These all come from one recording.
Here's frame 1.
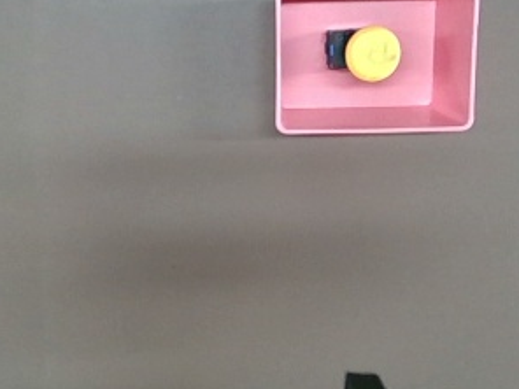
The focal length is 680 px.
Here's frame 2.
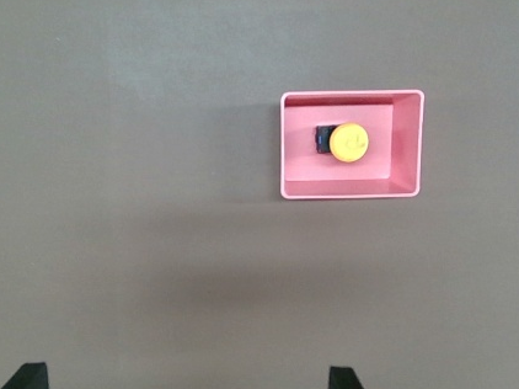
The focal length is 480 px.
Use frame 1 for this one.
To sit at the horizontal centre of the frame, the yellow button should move left.
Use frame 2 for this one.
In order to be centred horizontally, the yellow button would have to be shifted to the left.
